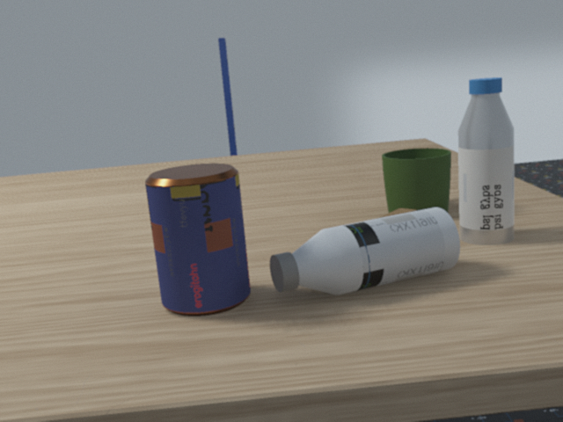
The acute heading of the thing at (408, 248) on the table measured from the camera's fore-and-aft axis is 69°.
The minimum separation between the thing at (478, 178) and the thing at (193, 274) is 22.6 centimeters.
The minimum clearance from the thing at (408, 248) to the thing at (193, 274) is 1.9 centimeters.
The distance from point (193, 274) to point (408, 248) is 17.2 centimeters.
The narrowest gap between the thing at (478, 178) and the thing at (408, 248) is 6.5 centimeters.
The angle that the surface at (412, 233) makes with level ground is 51°.
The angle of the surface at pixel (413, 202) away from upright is 5°.
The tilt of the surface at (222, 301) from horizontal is 90°.
